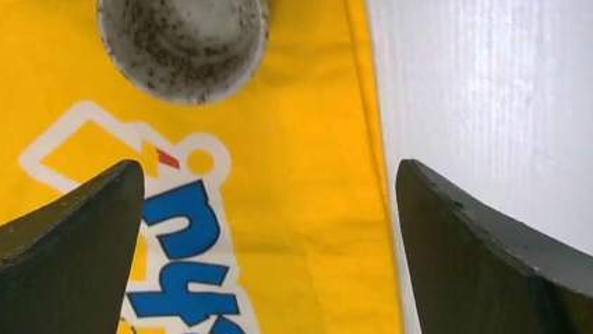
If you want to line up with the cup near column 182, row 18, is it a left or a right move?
left
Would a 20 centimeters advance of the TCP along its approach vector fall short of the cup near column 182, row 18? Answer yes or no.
no
